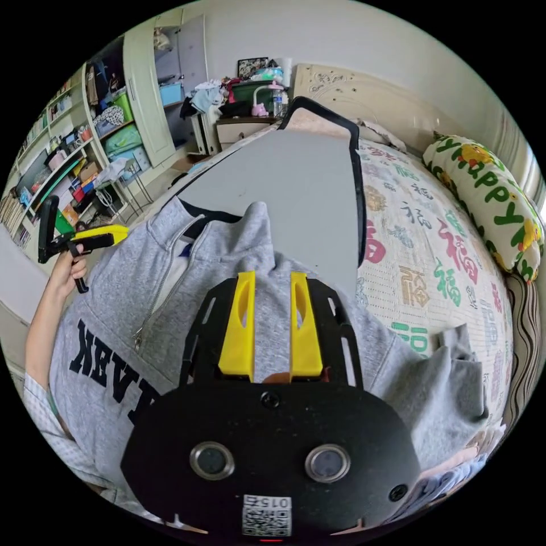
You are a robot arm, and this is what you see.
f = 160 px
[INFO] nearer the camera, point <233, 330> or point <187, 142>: Point <233, 330>.
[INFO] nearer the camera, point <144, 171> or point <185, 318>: Point <185, 318>.
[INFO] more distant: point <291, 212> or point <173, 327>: Point <291, 212>.
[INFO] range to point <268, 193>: 14.5 inches.
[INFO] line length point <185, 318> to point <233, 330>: 6.8 inches.
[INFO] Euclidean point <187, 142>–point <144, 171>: 34.9 inches.
